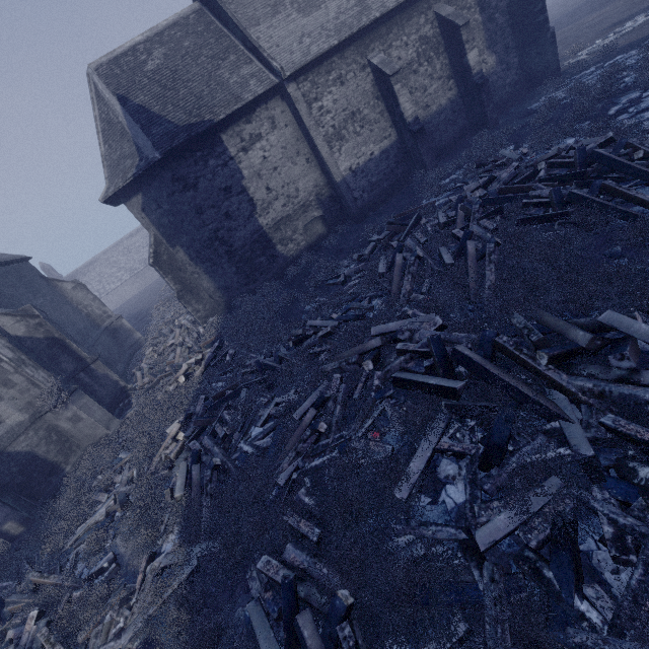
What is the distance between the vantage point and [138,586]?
5.81 m

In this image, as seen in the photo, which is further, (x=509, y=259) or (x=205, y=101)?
(x=205, y=101)

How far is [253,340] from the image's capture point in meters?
11.8

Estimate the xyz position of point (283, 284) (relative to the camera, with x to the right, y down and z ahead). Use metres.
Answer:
(-1.99, -1.94, 15.73)

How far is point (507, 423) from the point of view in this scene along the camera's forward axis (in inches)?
176

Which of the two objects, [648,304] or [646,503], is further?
[648,304]

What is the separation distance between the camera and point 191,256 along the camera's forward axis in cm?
1591

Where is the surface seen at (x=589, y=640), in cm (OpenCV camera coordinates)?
(222, 264, 271)

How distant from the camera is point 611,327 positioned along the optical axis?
177 inches

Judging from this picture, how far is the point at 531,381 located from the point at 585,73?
19.4m

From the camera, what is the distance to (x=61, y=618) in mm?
5840

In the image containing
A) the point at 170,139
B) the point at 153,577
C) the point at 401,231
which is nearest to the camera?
the point at 153,577

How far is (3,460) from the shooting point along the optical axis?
32.9 ft

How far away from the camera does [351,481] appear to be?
16.9 feet

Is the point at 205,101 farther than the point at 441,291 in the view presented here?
Yes

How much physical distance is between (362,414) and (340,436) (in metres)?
0.58

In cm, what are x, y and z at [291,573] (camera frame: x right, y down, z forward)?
(-42, 316, 412)

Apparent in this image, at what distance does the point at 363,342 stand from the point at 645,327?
481 cm

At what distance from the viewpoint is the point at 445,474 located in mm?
4555

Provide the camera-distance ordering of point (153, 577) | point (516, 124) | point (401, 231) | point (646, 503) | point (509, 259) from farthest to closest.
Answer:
point (516, 124)
point (401, 231)
point (509, 259)
point (153, 577)
point (646, 503)

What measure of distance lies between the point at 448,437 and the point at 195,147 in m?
14.6

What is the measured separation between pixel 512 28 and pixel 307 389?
2217 cm

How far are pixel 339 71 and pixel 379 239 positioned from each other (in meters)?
8.72
